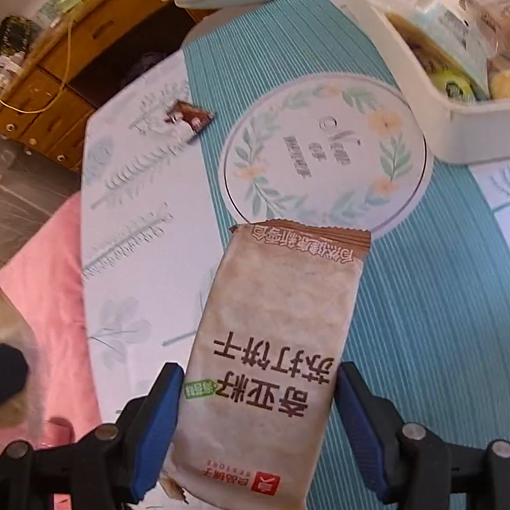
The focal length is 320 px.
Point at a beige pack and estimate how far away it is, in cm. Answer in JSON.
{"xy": [273, 327], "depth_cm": 11.5}
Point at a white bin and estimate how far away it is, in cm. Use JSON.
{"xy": [493, 129], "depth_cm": 15.1}
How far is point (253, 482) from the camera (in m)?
0.10
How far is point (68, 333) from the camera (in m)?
0.54
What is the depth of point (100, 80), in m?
1.03
